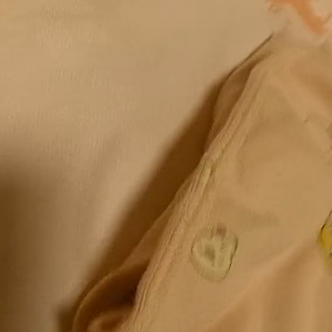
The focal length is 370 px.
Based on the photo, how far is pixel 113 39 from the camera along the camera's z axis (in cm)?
13.1

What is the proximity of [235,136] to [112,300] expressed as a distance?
0.06 metres

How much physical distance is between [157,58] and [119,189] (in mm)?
57

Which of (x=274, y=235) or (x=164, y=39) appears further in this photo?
(x=164, y=39)

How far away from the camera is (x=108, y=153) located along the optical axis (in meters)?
0.12

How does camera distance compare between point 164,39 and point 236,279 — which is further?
point 164,39

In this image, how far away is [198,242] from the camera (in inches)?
3.70

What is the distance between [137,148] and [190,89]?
0.126 feet

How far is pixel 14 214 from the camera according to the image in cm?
9.3

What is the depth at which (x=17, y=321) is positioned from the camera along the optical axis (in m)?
0.08

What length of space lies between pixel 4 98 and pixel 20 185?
2.7cm

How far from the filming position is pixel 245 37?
0.598ft

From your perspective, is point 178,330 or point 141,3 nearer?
point 178,330

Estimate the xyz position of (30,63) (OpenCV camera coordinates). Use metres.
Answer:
(-0.044, -0.034, 0.109)

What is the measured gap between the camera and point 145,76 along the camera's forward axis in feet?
0.44

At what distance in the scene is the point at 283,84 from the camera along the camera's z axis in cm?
15.1

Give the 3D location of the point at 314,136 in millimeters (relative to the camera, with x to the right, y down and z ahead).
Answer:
(62, -15, 148)
